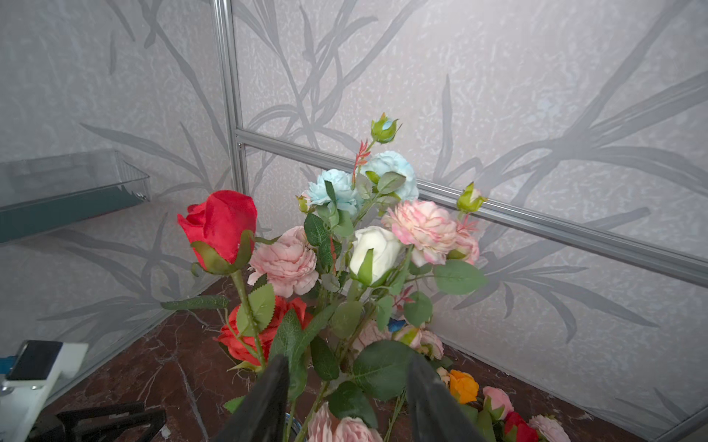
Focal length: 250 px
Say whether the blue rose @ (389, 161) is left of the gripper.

no

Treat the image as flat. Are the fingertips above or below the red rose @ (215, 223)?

below

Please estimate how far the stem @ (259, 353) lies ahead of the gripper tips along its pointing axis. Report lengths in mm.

77 millimetres

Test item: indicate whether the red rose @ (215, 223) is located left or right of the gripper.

left

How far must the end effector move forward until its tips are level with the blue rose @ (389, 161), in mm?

218 millimetres

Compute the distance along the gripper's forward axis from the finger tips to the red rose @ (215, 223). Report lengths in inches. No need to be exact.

4 inches

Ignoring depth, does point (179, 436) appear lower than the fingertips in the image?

yes

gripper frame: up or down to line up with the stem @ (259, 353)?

down

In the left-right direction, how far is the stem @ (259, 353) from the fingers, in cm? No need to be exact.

left by 7 centimetres

